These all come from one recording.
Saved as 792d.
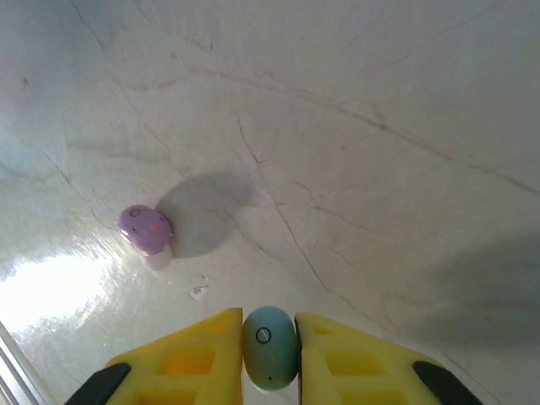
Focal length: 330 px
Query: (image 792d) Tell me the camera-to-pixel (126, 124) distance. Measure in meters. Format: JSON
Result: {"answer_m": 0.134}
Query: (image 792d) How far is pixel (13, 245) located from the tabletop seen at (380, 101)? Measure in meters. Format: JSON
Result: {"answer_m": 0.227}
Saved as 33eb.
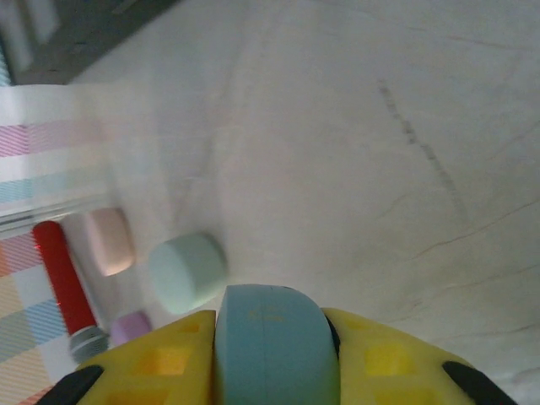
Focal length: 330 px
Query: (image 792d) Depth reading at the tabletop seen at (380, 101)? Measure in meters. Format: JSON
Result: {"answer_m": 0.086}
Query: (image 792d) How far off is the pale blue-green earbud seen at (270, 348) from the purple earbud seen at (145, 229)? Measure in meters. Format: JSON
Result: {"answer_m": 0.067}
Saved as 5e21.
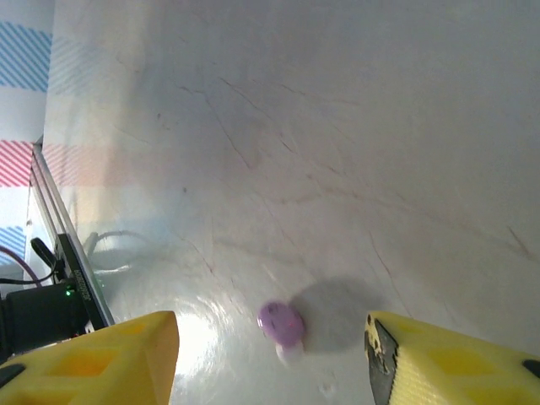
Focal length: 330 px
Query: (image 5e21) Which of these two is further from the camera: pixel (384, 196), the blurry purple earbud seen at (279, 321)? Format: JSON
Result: {"answer": "blurry purple earbud seen at (279, 321)"}
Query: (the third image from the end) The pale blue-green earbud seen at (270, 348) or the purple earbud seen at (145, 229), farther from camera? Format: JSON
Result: {"answer": "purple earbud"}
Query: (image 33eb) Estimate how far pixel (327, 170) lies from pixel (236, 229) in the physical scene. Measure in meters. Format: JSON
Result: {"answer_m": 0.067}
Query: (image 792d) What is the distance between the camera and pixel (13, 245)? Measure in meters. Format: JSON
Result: {"answer_m": 0.204}
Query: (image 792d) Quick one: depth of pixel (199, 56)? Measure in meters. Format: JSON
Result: {"answer_m": 0.110}
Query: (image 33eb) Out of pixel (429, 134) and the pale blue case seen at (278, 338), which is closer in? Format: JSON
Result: {"answer": "pale blue case seen at (278, 338)"}
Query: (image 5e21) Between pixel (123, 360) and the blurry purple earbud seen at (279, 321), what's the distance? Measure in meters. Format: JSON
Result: {"answer_m": 0.084}
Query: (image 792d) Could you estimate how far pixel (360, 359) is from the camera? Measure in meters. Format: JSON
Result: {"answer_m": 0.070}
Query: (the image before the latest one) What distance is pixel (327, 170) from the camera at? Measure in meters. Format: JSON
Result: {"answer_m": 0.116}
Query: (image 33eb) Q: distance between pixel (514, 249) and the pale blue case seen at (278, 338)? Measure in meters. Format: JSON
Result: {"answer_m": 0.062}
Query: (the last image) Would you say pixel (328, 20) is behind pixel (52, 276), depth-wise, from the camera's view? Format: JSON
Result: {"answer": false}
